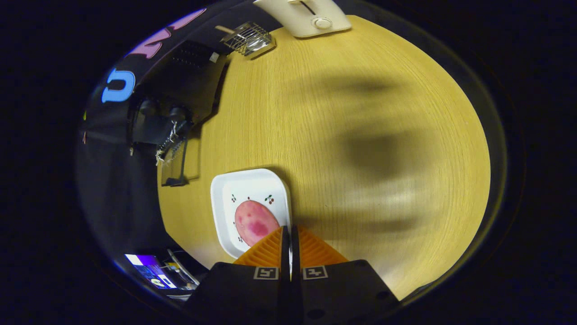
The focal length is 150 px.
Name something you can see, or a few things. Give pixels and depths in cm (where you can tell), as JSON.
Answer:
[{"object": "table", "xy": [360, 113], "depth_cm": 13.6}, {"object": "white square plate", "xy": [245, 185], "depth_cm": 20.2}, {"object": "metal tray", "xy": [249, 39]}, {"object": "cream-coloured toaster", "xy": [311, 16]}, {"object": "black toaster oven", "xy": [189, 76], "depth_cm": 18.0}]

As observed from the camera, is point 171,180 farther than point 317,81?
Yes

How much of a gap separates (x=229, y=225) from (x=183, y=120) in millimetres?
251

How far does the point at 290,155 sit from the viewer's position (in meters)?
0.17

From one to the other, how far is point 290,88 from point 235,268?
0.23 metres

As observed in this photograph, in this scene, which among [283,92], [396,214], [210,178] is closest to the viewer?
[396,214]

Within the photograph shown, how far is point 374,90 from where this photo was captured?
0.13 m

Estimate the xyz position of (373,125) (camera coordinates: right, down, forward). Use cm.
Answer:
(8.3, -5.1, 13.0)

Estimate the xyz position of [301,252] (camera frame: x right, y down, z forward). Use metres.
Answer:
(0.007, 0.071, 0.093)

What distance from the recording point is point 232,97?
0.24 metres

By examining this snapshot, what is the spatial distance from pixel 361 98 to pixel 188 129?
332mm

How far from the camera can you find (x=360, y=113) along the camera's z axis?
136 millimetres

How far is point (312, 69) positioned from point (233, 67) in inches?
8.84

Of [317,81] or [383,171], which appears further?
[317,81]

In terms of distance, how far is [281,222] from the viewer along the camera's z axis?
0.555 ft

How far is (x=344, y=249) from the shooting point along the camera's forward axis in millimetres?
139

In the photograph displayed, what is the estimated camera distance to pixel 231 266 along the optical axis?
2.46 inches

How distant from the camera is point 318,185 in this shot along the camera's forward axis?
0.16 metres
